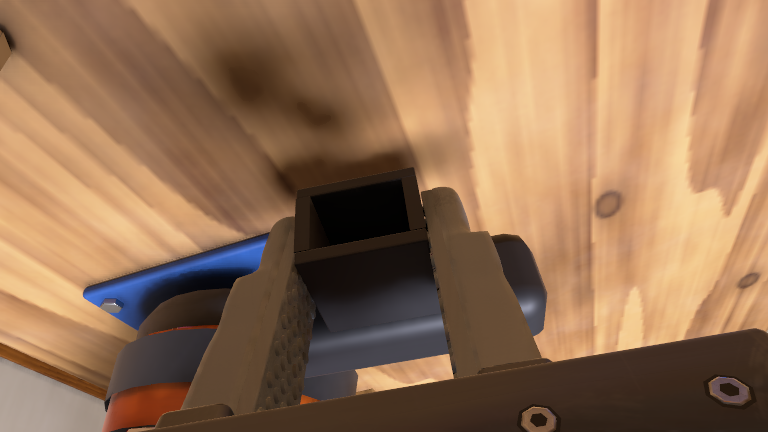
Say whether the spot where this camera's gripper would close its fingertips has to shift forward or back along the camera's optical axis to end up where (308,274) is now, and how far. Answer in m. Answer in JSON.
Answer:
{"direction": "back", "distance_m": 0.025}

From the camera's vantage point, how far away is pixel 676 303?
0.38 meters

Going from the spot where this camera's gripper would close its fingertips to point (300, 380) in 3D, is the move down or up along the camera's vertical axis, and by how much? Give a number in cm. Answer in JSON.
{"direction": "down", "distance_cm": 3.2}

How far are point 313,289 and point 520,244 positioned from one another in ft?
0.23

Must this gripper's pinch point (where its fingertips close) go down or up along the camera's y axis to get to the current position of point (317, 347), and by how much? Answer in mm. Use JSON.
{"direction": "down", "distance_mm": 36}

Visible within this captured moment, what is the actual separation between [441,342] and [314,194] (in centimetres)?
6.0

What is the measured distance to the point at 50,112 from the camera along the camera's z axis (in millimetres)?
192

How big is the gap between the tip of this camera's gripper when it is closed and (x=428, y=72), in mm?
78

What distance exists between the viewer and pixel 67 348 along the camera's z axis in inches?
13.04

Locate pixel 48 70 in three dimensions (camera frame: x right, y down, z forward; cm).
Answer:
(-12.0, -5.2, 17.9)

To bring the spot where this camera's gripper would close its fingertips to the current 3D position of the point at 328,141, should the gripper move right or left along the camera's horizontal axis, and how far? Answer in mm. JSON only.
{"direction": "left", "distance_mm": 20}

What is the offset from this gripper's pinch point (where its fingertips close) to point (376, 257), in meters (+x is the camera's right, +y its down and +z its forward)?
(0.003, 0.006, -0.028)

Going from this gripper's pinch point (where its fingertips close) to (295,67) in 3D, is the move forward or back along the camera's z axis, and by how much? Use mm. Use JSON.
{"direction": "forward", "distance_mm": 36}

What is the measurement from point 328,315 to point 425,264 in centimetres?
3.4

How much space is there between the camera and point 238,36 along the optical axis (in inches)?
6.96

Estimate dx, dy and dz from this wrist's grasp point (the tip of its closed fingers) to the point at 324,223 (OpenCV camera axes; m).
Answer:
(-0.013, -0.002, -0.005)

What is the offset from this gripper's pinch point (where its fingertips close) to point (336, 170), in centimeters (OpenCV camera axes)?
(-1.8, -2.6, 8.0)

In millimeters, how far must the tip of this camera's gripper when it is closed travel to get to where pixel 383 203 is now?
13

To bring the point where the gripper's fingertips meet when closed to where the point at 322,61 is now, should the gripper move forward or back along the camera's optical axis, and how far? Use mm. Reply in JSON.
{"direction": "forward", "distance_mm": 35}

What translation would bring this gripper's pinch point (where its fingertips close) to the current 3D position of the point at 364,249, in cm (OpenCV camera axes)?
(0.0, 0.4, -2.9)
